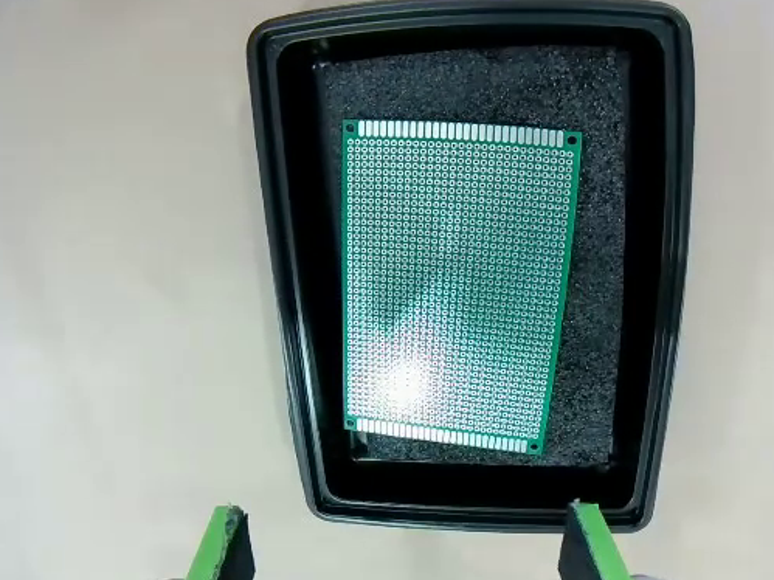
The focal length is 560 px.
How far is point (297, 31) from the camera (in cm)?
15.7
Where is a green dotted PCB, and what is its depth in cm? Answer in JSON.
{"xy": [458, 284], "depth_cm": 19.6}
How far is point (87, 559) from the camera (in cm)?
32.5
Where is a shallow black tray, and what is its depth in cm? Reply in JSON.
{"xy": [290, 287], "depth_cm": 19.3}
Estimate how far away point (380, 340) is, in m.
0.211
